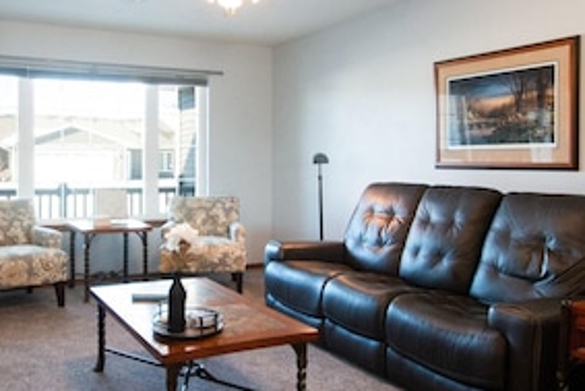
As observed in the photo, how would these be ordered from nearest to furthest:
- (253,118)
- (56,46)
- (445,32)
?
(445,32)
(56,46)
(253,118)

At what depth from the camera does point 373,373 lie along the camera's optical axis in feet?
10.8

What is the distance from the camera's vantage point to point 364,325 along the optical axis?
10.7ft

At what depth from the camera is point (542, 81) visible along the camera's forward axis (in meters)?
3.64

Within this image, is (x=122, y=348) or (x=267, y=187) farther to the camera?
(x=267, y=187)

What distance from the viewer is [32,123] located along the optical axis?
503 centimetres

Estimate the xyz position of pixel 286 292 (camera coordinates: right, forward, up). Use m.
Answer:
(-0.07, 3.90, -0.64)

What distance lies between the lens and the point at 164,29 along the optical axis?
524 cm

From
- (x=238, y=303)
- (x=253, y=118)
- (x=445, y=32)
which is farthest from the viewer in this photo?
(x=253, y=118)

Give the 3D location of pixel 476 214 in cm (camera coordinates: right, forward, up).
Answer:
(105, 358, -10)

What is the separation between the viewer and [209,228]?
542 centimetres

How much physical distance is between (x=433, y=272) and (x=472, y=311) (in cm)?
55

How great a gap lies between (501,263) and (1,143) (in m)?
4.17

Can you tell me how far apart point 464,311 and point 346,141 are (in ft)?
7.87

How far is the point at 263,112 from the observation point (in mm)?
6247

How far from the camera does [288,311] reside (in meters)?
3.92

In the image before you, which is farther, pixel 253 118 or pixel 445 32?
pixel 253 118

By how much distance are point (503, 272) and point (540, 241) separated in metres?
0.25

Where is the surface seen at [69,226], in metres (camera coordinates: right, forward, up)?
(-1.93, 4.77, -0.26)

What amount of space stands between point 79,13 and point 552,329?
4.01 m

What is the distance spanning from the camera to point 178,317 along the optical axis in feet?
7.86

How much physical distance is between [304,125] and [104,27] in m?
2.12

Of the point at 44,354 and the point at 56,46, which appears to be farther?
the point at 56,46
